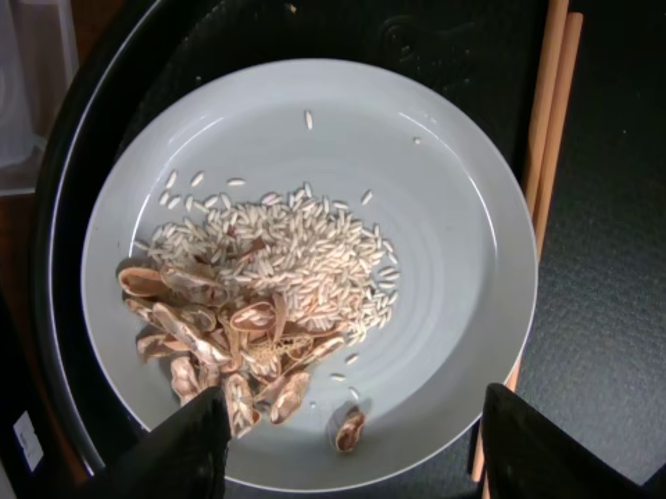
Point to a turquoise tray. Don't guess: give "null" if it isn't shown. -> null
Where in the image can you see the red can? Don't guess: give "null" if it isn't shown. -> null
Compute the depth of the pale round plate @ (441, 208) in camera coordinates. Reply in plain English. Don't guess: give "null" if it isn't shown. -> Looks like 197 mm.
